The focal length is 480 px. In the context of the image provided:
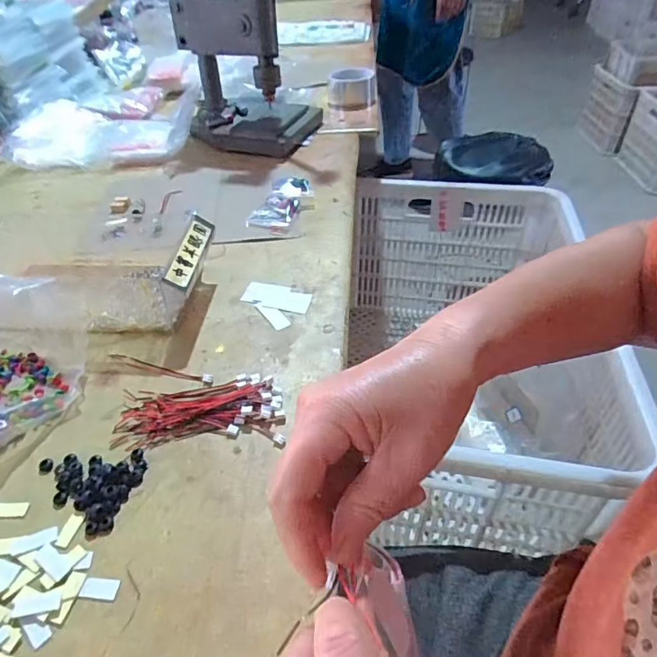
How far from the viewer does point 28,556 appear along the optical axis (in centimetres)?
30.1

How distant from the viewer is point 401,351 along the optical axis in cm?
23.9

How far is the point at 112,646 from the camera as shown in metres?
0.267

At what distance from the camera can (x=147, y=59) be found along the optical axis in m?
1.213

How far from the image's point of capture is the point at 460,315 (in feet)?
0.856

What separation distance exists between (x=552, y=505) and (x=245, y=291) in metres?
0.386

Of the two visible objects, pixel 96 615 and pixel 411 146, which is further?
pixel 411 146

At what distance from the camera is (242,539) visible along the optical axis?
313 mm

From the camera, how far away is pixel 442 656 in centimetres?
41.1

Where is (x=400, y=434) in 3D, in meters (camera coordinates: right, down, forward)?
(0.031, 0.047, 0.215)

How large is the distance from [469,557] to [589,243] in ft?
1.046

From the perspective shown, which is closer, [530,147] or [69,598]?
[69,598]

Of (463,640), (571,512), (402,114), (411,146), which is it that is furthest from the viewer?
(411,146)

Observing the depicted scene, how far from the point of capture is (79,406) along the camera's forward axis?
39.4cm

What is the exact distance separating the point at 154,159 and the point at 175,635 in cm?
70.4

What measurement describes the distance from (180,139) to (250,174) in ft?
0.470

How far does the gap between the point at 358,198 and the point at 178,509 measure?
0.761 meters

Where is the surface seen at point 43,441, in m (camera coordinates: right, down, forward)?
(-0.227, 0.090, 0.366)

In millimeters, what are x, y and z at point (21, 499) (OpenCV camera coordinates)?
(-222, 123, 332)

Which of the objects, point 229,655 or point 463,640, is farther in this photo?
point 463,640

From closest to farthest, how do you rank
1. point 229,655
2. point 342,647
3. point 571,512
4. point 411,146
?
point 342,647 < point 229,655 < point 571,512 < point 411,146

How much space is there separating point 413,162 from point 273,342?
2232 mm

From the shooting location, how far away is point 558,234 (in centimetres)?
91.4
